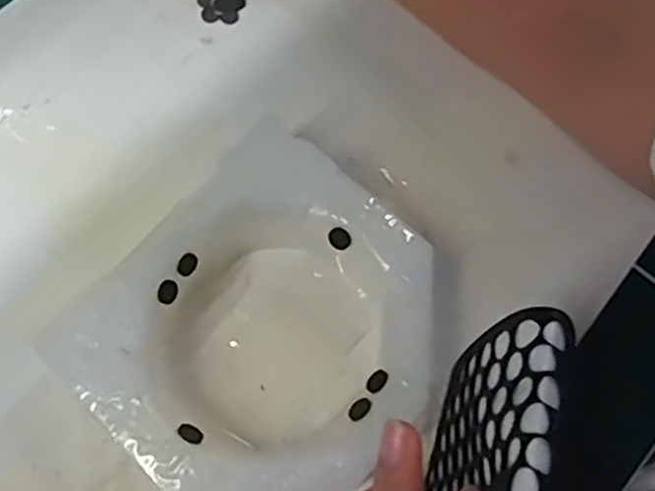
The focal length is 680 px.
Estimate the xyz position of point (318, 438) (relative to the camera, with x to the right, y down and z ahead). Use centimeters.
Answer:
(-0.4, 8.5, 29.7)

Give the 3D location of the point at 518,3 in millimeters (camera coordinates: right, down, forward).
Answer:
(93, -118, 334)

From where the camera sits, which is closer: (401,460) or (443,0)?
(401,460)

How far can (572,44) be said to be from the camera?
1.052ft

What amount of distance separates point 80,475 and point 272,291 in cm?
11.5

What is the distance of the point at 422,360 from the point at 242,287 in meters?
0.095

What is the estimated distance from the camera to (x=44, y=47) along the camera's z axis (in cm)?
36.8

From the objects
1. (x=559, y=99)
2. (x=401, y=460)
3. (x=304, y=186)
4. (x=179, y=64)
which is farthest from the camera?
(x=179, y=64)

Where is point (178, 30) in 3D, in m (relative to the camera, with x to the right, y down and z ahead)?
(-0.084, -0.121, 0.381)

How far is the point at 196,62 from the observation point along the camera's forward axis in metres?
0.373

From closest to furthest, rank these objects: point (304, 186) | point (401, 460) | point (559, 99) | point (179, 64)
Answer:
point (401, 460)
point (304, 186)
point (559, 99)
point (179, 64)

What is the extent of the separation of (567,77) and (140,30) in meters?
0.229

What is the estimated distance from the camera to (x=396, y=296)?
0.287m

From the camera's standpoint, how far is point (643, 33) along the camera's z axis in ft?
0.969

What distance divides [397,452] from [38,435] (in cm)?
17.6

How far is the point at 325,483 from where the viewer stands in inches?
10.20

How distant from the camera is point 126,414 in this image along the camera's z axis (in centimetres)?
26.3

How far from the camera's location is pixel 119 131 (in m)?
0.356

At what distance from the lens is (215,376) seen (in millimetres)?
304

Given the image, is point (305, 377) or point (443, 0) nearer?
point (305, 377)

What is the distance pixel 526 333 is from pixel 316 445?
0.118 m

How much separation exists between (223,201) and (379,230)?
0.071 metres

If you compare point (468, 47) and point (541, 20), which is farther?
point (468, 47)
